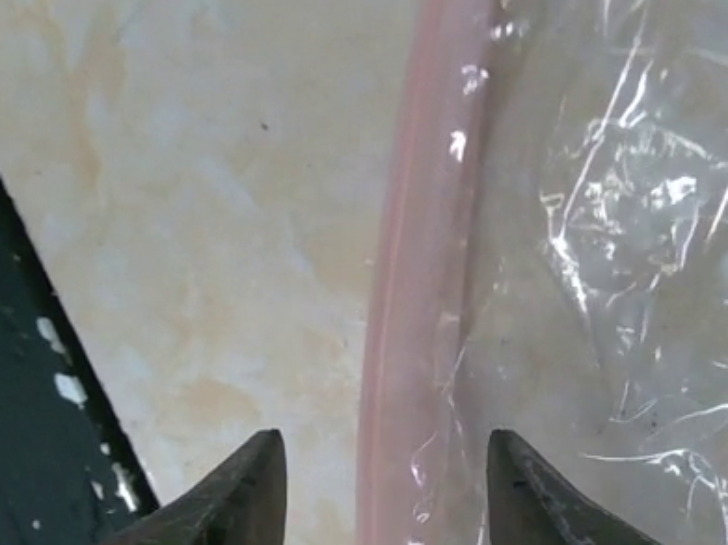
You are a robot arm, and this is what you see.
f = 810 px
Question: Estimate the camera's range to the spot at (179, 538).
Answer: 9.3 centimeters

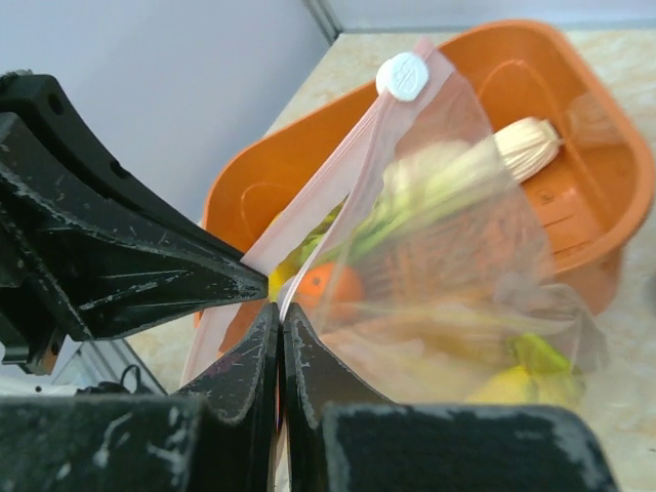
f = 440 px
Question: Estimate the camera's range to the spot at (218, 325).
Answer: 21.1 centimeters

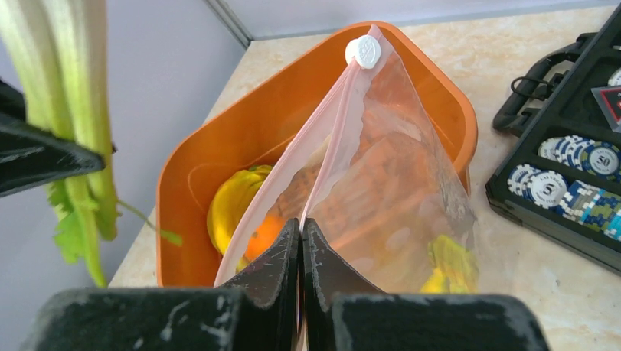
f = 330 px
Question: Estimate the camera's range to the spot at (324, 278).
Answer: 8.2 centimeters

